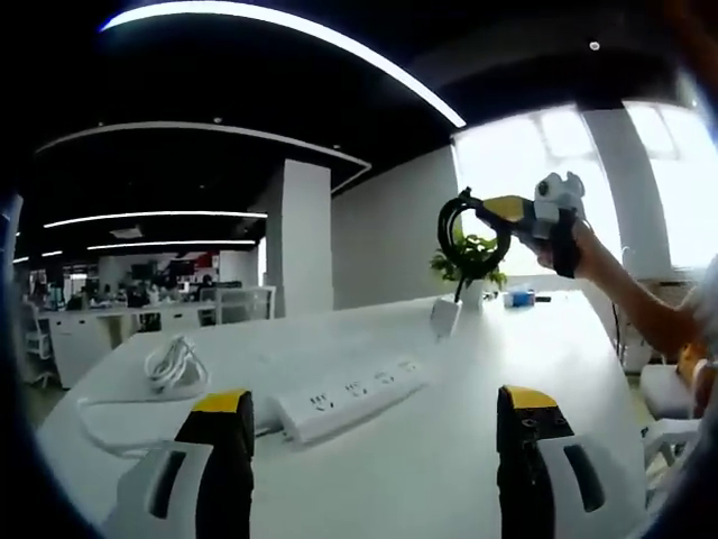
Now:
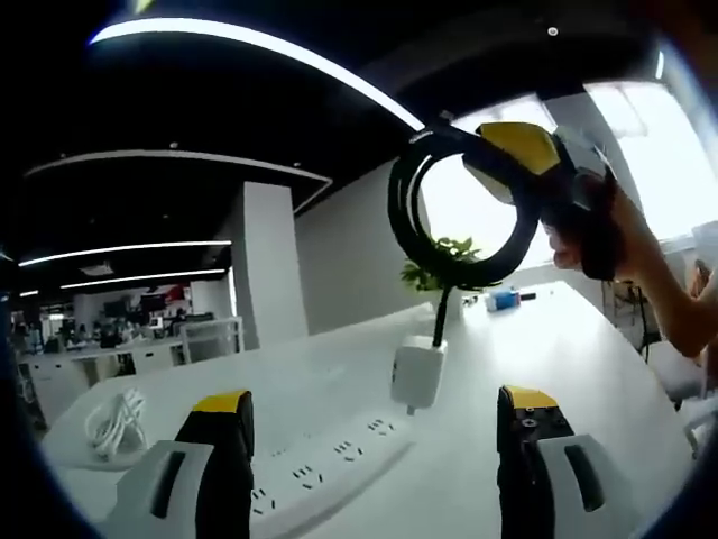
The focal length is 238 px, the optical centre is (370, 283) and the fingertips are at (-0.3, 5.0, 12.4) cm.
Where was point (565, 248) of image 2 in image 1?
[541, 255]
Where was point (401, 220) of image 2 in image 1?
[443, 237]
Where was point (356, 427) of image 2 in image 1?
[366, 374]
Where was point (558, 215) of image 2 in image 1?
[531, 238]
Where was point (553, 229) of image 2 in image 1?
[532, 244]
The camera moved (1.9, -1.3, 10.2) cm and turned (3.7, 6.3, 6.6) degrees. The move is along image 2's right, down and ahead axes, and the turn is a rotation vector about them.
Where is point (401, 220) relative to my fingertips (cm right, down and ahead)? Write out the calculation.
Match in image 1: (443, 237)
Lens distortion: too large to triangulate
Depth ≈ 14.6 cm
Right of the camera = (x - centre x) · depth / focal length = (401 - 370) · 14.6 / 238 = 1.9 cm
Down from the camera = (y - centre y) · depth / focal length = (220 - 283) · 14.6 / 238 = -3.9 cm
Offset = (right, down, depth) - fingertips = (1.9, -3.9, 14.6) - (-0.3, 5.0, 12.4) = (2.2, -8.9, 2.2) cm
Between the fingers? no
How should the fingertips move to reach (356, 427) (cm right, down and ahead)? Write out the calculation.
Match in image 1: (366, 374)
Lens distortion: too large to triangulate
Depth ≈ 20.2 cm
Right of the camera ≈ -1.4 cm
Down from the camera ≈ 14.0 cm
Offset = (right, down, depth) - fingertips = (-1.4, 14.0, 20.2) - (-0.3, 5.0, 12.4) = (-1.1, 9.0, 7.8) cm
Between the fingers? no
